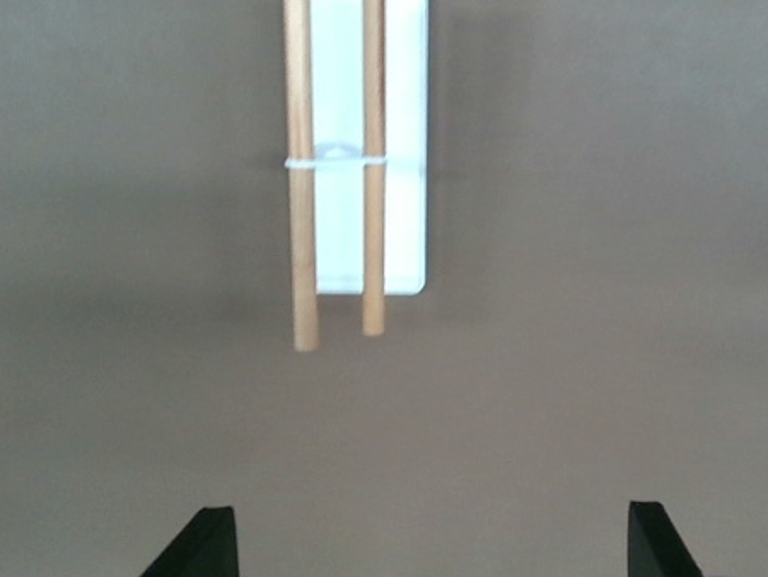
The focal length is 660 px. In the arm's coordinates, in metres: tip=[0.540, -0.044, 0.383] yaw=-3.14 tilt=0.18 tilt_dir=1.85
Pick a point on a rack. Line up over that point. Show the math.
Rack: pixel (350, 139)
Spot straight below the gripper: (440, 221)
Error right in the image ≈ -0.066 m
Error up in the image ≈ 0.068 m
Image right, in the arm's axes = (cos(yaw), sin(yaw)) = (cos(-3.14), sin(-3.14)) = (-1.000, -0.002)
Image up, in the arm's axes = (-sin(yaw), cos(yaw)) = (0.002, -1.000)
Move = error right × image right + error up × image up = -0.066 × (-1.000, -0.002) + 0.068 × (0.002, -1.000) = (0.066, -0.068) m
Target = tip + move = (0.540, -0.044) + (0.066, -0.068) = (0.606, -0.112) m
Distance to move = √(0.066² + (-0.068)²) = 0.095 m
Lined up to begin with (within 0.02 m)? 0.095 ≥ 0.02, so no
